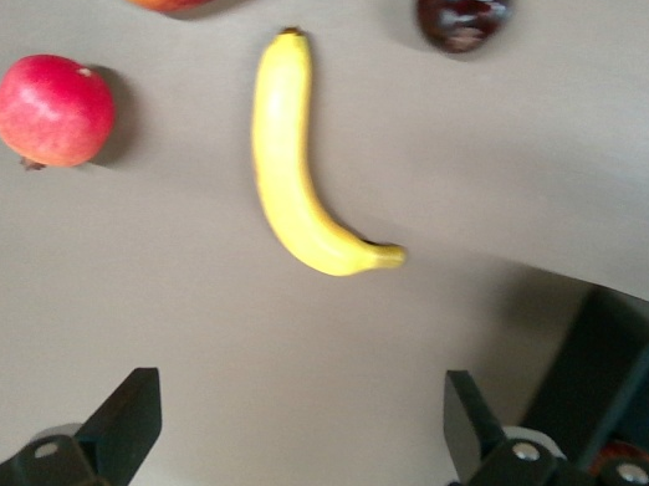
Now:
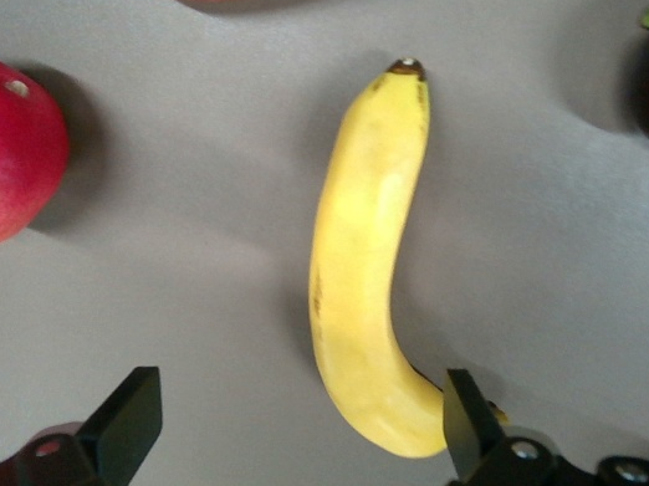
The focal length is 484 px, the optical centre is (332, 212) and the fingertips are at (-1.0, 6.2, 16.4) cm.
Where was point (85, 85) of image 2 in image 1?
[121, 73]
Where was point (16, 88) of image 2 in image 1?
[83, 72]
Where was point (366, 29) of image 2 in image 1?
[272, 14]
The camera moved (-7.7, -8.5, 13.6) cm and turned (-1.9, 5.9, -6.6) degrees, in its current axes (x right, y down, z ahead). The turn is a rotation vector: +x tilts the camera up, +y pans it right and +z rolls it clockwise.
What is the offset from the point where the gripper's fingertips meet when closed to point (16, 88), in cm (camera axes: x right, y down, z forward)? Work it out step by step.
Match in image 1: (83, 72)
Lens distortion: small
With the camera's turn undone = (83, 72) rotated by (1.9, -5.9, 6.6) degrees = (33, 13)
Shift in y = 13 - 88 = -75 px
Pixels from centre = 13 - 212 = -199 px
Depth = (focal length * move down - pixels from centre * move ahead) / shift = (484 * (-8.5) - (-199) * 13.6) / (-75) = (-4114 - (-2706.4)) / (-75) = -1407.6 / (-75) = 18.8 cm
Right of the camera: about -12.5 cm
Down from the camera: about -4.9 cm
Offset = (right, down, depth) - fingertips = (-12.5, -4.9, 18.8) - (-1.0, 6.2, 16.4) = (-11.5, -11.1, 2.4) cm
Would closing now pinch that exact spot? no
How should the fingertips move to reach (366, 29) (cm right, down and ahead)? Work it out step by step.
Match in image 1: (272, 14)
Lens distortion: small
With the camera's turn undone = (272, 14) rotated by (1.9, -5.9, 6.6) degrees = (244, -17)
Shift in x = 244 - 366 = -122 px
Pixels from centre = 244 - 332 = -88 px
Depth = (focal length * move right - pixels from centre * move ahead) / shift = (484 * (-7.7) - (-88) * 13.6) / (-122) = (-3726.8 - (-1196.8)) / (-122) = -2530 / (-122) = 20.7 cm
Right of the camera = (x - centre x) * depth / focal length = (366 - 332) * 20.7 / 484 = 1.5 cm
Down from the camera = (y - centre y) * depth / focal length = (29 - 212) * 20.7 / 484 = -7.8 cm
Offset = (right, down, depth) - fingertips = (1.5, -7.8, 20.7) - (-1.0, 6.2, 16.4) = (2.5, -14.0, 4.3) cm
Would closing now pinch that exact spot? no
